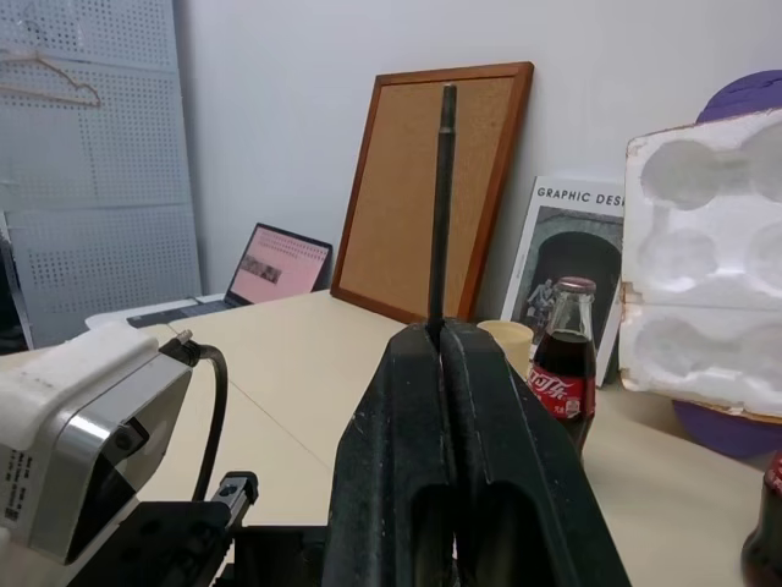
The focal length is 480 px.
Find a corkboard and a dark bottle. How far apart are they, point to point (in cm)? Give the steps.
Corkboard: pixel (381, 275), depth ≈ 81.2 cm
Dark bottle: pixel (560, 379), depth ≈ 36.1 cm
Difference across the image ≈ 16.7 cm
Depth difference = 81.2 - 36.1 = 45.1 cm
Total distance = √(difference across the image² + depth difference²) = √(16.7² + 45.1²) = 48.1 cm
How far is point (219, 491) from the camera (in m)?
0.171
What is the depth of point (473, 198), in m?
0.698
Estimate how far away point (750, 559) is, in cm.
32.3
